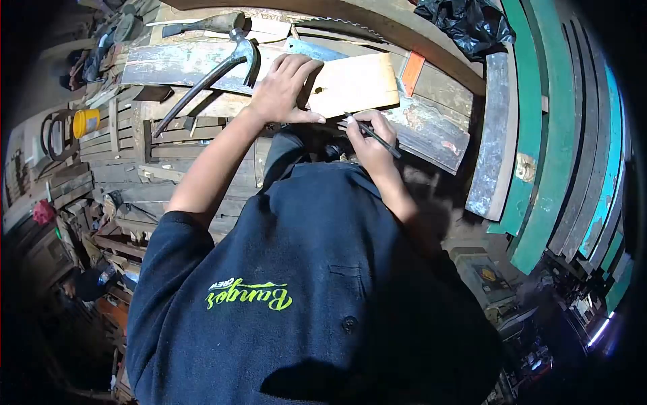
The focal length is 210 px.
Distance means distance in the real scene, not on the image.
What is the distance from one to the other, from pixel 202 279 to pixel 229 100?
397 mm

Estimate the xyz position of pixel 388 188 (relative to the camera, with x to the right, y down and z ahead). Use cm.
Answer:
(12.1, -3.4, 35.9)

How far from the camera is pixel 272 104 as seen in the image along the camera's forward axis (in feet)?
1.075

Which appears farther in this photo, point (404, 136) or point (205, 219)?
point (404, 136)

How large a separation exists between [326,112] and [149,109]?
478 mm

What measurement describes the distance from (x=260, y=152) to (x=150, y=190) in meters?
1.056

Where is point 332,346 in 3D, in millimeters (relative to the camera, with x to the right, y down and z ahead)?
(9, 103, 129)

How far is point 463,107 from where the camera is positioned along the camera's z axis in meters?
0.412

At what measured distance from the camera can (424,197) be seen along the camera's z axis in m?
1.376

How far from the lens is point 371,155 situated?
1.091 feet

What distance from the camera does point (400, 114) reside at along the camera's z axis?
1.243ft

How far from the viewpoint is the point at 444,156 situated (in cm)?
42.1

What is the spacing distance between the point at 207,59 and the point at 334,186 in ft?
1.236

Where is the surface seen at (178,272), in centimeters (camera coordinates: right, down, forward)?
(-16.2, 7.4, 18.6)

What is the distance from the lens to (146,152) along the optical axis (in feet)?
3.393

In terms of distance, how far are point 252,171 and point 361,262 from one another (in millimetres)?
1258

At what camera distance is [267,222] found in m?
0.266

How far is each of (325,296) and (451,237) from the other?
5.726ft

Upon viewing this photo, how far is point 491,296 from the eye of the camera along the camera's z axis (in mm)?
1042
